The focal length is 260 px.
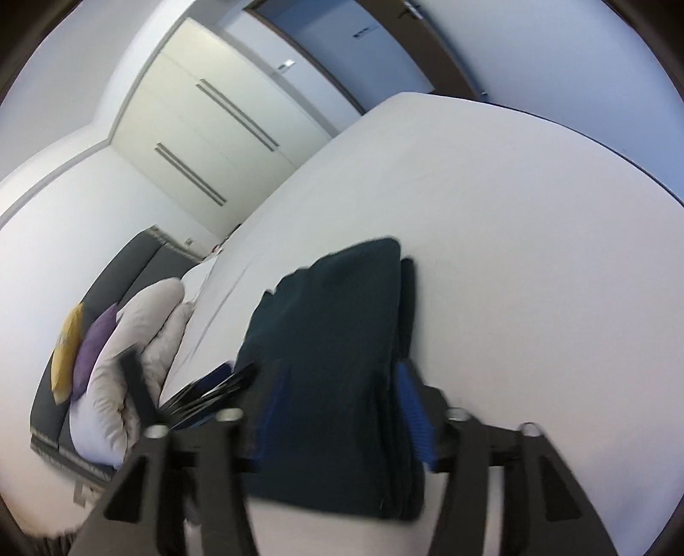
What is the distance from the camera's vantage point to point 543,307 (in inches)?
5.71

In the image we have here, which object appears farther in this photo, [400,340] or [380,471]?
[400,340]

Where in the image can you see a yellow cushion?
[66,352]

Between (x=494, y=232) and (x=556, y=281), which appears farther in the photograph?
(x=494, y=232)

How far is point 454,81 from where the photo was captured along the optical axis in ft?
5.321

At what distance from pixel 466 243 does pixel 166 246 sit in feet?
7.236

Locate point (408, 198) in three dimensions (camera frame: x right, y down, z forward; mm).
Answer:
(97, -137, 368)

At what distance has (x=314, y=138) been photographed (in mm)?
2126

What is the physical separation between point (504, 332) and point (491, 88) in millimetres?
2218

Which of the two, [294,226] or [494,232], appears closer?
[494,232]

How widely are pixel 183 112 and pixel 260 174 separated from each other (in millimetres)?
1096

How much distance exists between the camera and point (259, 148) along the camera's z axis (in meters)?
2.101

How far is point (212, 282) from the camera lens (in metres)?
1.137

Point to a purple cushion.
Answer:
[92,347]

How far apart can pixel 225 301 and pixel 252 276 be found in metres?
0.149

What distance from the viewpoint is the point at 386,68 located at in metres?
2.257

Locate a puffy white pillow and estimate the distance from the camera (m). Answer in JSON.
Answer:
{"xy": [138, 322], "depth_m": 0.786}

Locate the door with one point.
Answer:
[342, 39]

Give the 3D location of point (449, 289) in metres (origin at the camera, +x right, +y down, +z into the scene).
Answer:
(0.095, 0.000, 0.219)

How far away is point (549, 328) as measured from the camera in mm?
134

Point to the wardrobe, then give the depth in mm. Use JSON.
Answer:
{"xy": [205, 107], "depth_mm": 1743}

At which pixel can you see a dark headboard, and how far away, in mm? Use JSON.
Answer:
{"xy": [123, 264], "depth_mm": 1354}

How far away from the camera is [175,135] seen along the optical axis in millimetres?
1847
